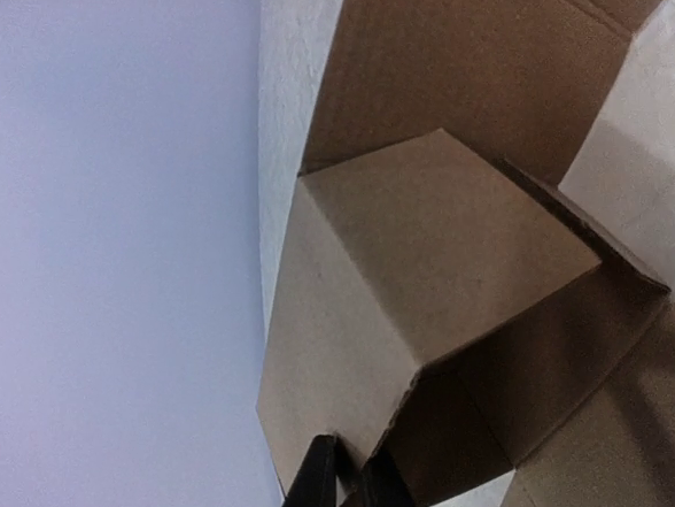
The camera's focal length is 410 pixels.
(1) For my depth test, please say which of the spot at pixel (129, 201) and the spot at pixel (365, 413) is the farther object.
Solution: spot at pixel (129, 201)
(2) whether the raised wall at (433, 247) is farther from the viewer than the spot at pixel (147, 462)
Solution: No
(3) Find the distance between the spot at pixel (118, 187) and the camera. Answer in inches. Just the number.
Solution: 20.6
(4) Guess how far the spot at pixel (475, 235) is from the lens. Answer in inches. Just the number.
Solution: 3.0
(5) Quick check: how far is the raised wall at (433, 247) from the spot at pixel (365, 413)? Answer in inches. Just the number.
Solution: 1.4
